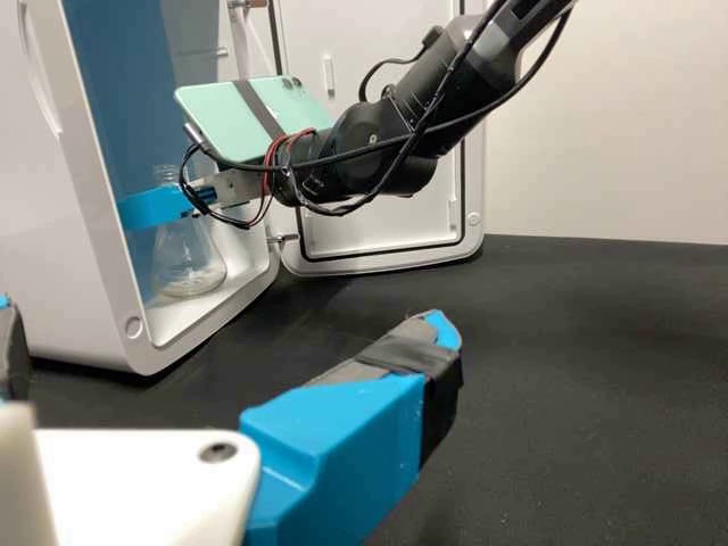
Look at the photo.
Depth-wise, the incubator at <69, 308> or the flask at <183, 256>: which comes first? incubator
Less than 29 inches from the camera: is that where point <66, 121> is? Yes.
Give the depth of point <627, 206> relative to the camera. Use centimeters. 69.7
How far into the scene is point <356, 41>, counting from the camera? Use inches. 21.8
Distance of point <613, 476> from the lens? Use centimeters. 31.3
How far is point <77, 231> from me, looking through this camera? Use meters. 0.383
